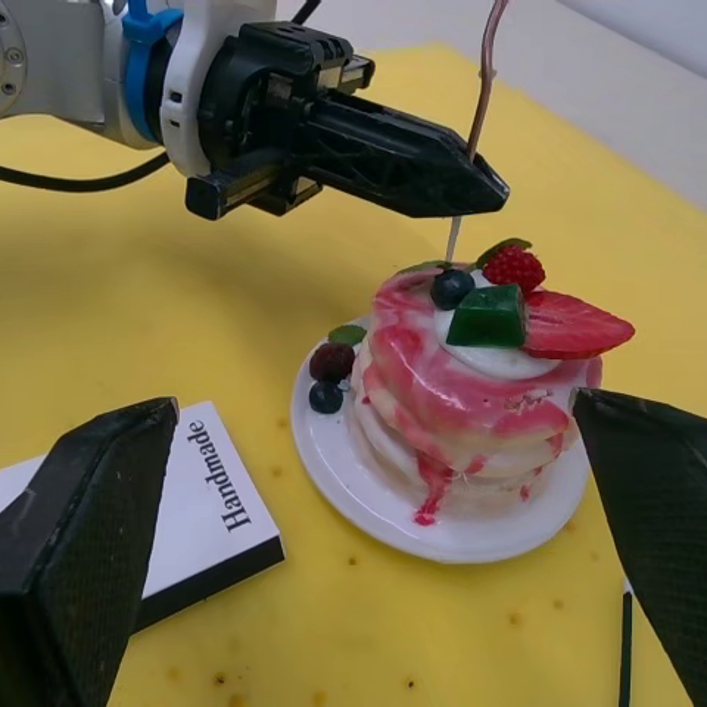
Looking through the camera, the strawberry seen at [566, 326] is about 17.8 cm away.
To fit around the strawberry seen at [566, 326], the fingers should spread 3.2 cm.
